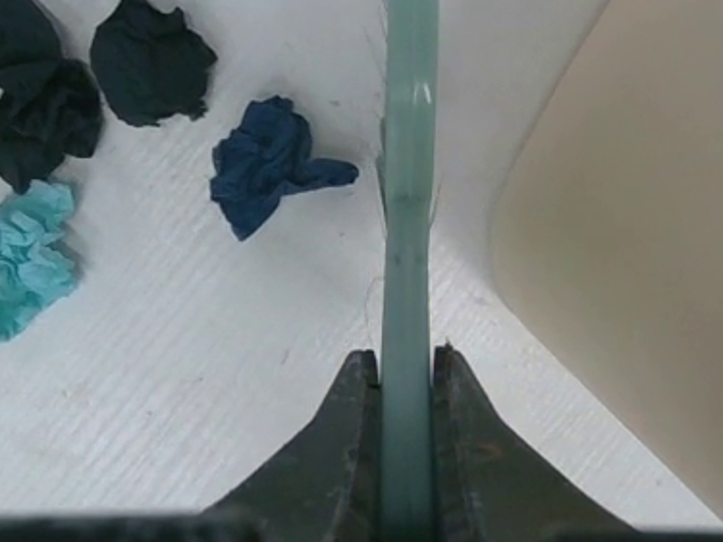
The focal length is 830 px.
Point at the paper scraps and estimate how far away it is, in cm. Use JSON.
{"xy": [153, 56], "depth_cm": 29.2}
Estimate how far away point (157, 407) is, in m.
0.330
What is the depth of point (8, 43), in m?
0.283
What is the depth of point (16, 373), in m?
0.320
